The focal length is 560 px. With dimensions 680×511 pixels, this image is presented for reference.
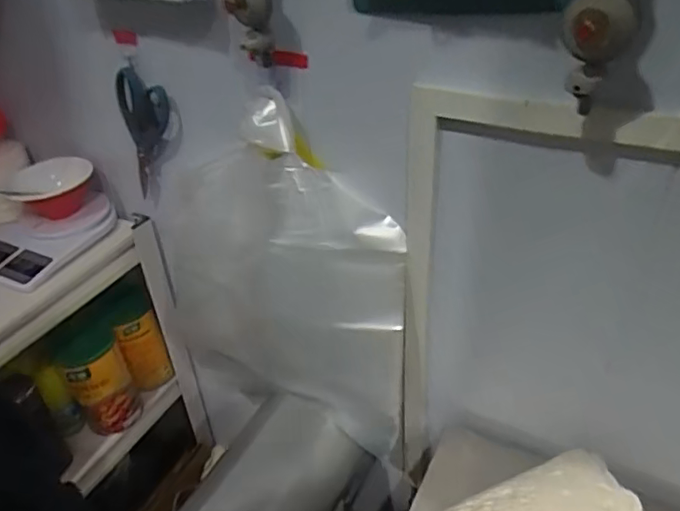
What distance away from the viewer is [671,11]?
458mm

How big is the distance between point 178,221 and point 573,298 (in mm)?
591

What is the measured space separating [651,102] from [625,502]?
444 mm

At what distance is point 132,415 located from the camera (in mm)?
1073

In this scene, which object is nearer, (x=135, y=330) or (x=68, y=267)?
(x=68, y=267)

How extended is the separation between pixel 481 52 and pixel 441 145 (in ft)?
0.346

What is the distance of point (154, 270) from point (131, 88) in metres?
0.306

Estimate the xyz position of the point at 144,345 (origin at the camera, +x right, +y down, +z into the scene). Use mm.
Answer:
(-380, 176, 1084)

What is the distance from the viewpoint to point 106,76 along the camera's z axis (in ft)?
2.676

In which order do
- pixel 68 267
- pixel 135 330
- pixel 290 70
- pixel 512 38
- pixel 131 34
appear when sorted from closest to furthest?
1. pixel 512 38
2. pixel 290 70
3. pixel 131 34
4. pixel 68 267
5. pixel 135 330

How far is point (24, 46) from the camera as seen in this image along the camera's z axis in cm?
81.8

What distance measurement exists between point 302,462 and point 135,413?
40.7 cm

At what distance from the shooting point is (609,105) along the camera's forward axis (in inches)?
19.36

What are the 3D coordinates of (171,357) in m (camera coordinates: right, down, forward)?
(-0.340, 0.206, 1.129)

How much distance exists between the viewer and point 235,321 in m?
0.812

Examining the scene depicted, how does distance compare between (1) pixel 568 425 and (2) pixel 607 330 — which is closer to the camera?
(2) pixel 607 330

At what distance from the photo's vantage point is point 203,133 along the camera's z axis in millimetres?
847

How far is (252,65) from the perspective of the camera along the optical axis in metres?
0.684

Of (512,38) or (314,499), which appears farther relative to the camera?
(314,499)

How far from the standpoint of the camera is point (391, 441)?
0.828m

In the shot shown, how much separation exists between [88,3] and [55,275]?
0.413 meters

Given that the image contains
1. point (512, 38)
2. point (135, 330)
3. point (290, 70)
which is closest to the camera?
point (512, 38)

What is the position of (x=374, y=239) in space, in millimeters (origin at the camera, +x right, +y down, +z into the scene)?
(43, -20, 708)
